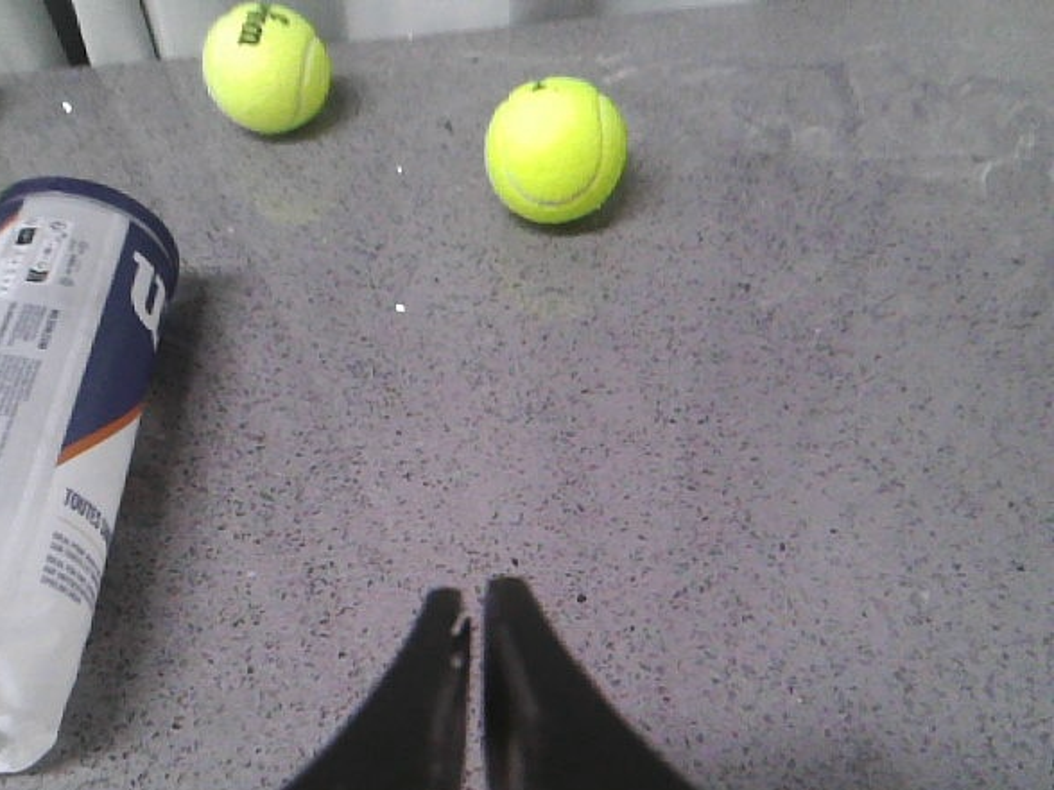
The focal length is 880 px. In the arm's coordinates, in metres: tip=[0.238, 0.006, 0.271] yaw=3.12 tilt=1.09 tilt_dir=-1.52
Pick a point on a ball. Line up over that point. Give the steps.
Ball: pixel (262, 54)
Where the gripper would land: below the image
Offset right in the image ≈ -0.131 m
Offset up in the image ≈ 0.395 m
Image right, in the arm's axes = (cos(yaw), sin(yaw)) = (cos(3.12), sin(3.12)) = (-1.000, 0.022)
Image up, in the arm's axes = (-sin(yaw), cos(yaw)) = (-0.022, -1.000)
Move = offset right × image right + offset up × image up = -0.131 × (-1.000, 0.022) + 0.395 × (-0.022, -1.000) = (0.122, -0.398) m
New position = tip + move = (0.238, 0.006) + (0.122, -0.398) = (0.360, -0.392) m
Length of the move = √(0.122² + (-0.398)²) = 0.416 m
Lined up before the move (within 0.02 m)? 0.416 ≥ 0.02, so no
